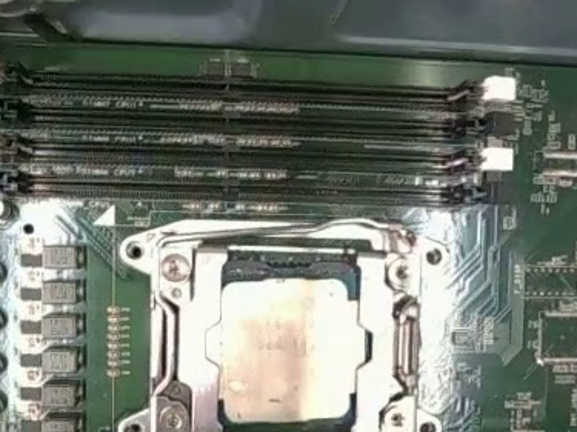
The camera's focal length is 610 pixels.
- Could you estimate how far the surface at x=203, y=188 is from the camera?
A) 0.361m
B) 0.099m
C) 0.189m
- C) 0.189m
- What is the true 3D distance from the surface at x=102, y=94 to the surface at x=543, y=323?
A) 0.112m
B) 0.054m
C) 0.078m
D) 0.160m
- D) 0.160m
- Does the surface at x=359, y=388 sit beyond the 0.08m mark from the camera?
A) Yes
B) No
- A) Yes
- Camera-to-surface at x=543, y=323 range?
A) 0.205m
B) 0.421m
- A) 0.205m
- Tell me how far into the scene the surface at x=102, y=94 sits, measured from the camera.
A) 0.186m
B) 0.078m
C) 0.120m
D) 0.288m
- A) 0.186m
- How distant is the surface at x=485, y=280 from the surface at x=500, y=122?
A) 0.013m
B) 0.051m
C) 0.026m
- B) 0.051m
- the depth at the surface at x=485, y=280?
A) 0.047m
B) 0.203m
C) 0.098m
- B) 0.203m
